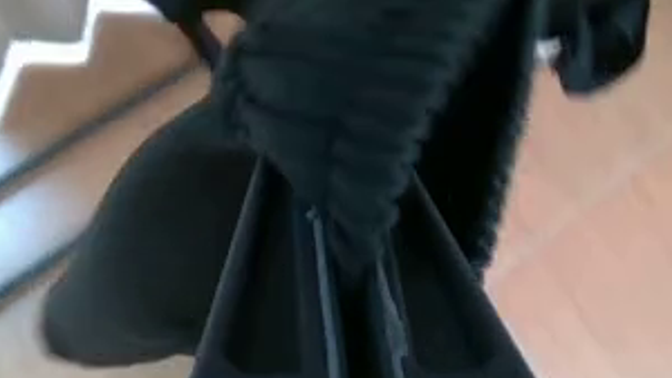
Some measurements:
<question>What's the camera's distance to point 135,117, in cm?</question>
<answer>roughly 132 centimeters</answer>
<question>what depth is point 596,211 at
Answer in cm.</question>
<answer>roughly 146 centimeters</answer>
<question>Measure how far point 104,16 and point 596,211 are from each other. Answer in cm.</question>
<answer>roughly 102 centimeters</answer>
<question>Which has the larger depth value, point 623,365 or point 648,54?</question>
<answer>point 648,54</answer>
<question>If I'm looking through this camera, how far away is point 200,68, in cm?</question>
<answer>roughly 135 centimeters</answer>
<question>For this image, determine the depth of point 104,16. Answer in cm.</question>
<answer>roughly 136 centimeters</answer>
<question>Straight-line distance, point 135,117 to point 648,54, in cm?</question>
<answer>roughly 107 centimeters</answer>
